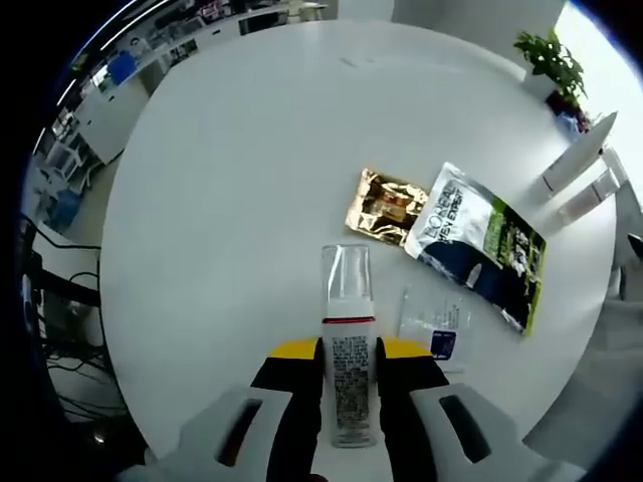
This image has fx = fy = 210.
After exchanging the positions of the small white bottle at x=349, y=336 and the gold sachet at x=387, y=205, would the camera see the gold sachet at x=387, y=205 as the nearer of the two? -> Yes.
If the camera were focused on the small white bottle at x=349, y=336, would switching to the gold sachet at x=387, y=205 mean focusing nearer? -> No.
